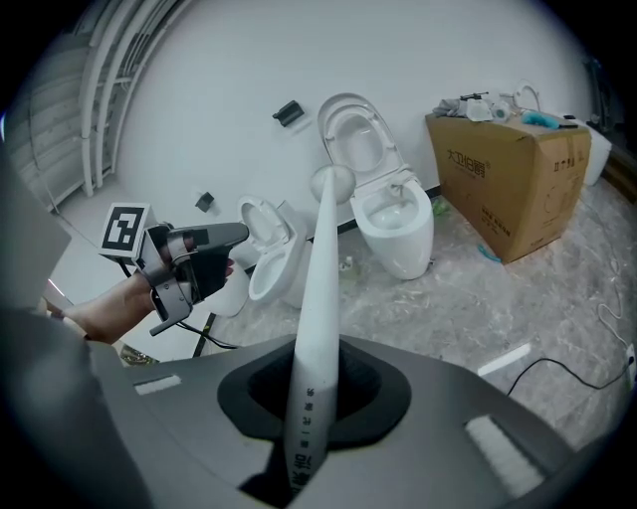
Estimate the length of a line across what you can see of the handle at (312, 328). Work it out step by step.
Physical size ≈ 2.7 cm
Edge pixels: (297, 327), (338, 332)
Size in the image = √((338 - 297)² + (332 - 327)²) = 41 px
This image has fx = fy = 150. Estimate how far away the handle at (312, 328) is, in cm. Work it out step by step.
Depth = focal length · physical size / size in the image = 150 · 2.7 / 41 = 9.9 cm
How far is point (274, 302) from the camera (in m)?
1.34
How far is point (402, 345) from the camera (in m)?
0.61
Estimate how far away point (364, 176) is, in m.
0.80
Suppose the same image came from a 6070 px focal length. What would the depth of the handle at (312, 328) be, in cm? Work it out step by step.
Depth = focal length · physical size / size in the image = 6070 · 2.7 / 41 = 399.7 cm
